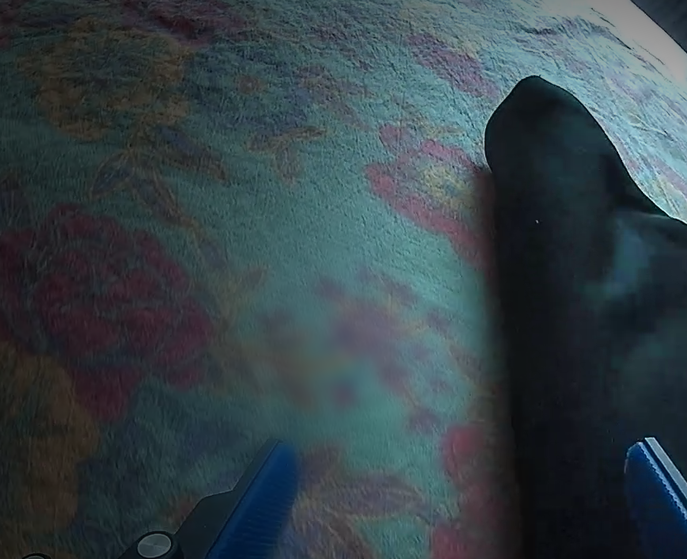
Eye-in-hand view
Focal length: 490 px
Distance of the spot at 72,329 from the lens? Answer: 99 mm
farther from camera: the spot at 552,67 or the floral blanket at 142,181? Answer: The spot at 552,67
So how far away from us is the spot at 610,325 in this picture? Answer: 136 mm
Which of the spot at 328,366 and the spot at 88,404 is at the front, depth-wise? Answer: The spot at 88,404
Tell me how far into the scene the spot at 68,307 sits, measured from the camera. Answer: 101 mm
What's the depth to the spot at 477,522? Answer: 112 mm
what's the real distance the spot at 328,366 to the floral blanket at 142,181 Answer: 73 mm
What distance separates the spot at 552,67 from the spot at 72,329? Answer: 364 mm
